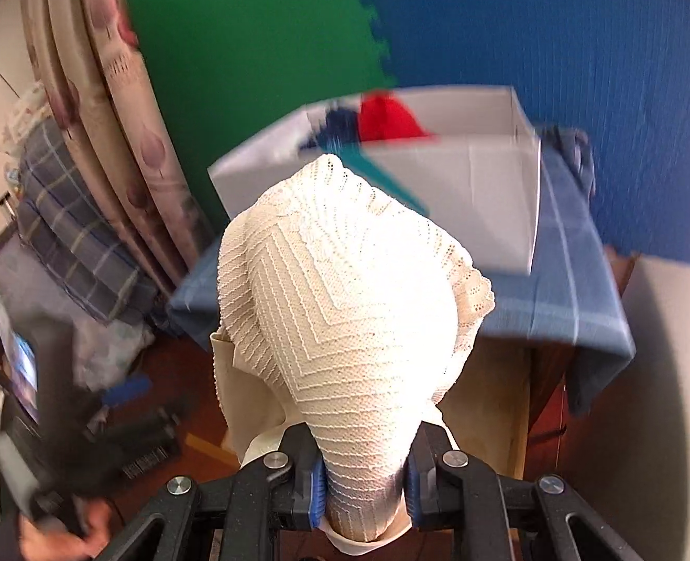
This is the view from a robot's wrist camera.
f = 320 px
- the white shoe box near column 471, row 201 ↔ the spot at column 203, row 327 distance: 38.2 centimeters
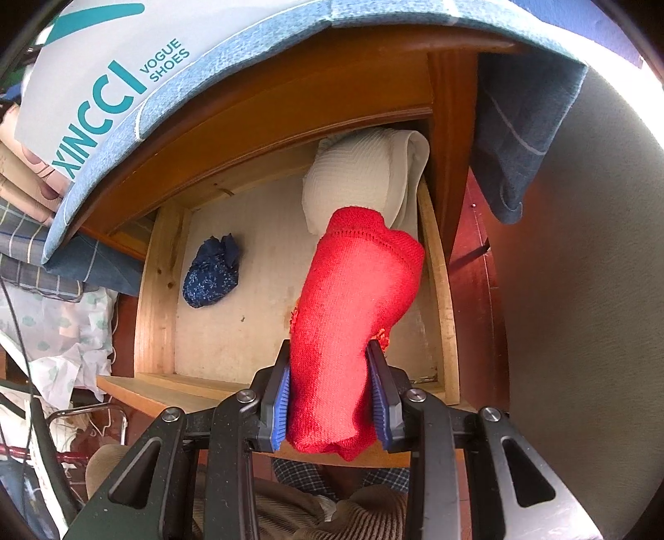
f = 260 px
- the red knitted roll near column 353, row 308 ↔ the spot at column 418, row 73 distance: 13.1 centimeters
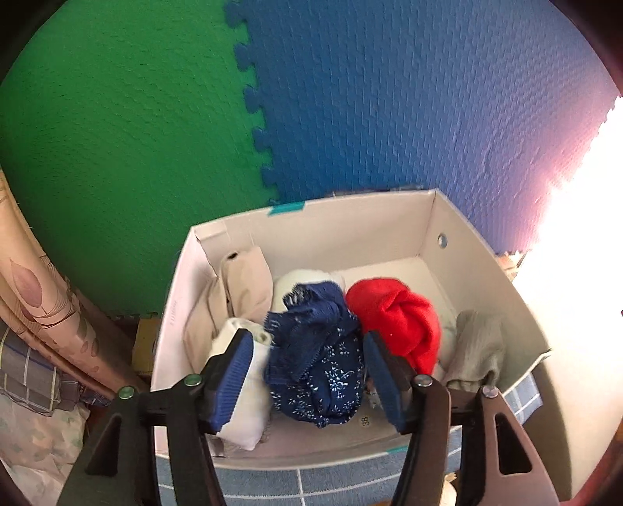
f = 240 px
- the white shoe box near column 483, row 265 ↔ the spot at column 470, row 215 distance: 38.3 centimeters
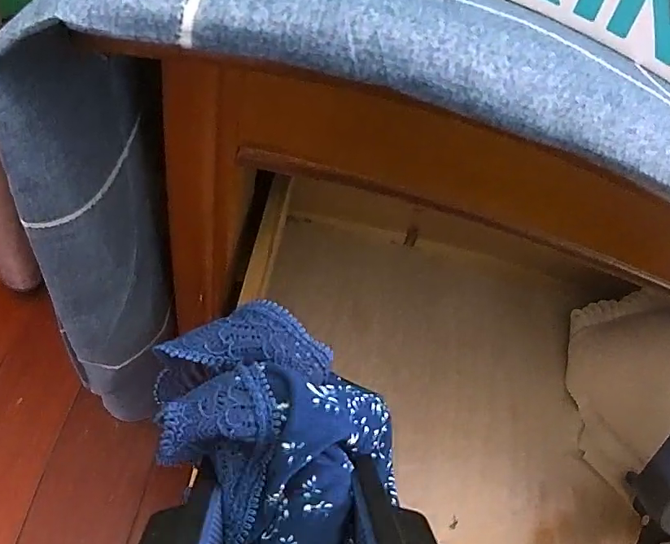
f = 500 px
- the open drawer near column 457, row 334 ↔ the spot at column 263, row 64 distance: 27.2 centimeters
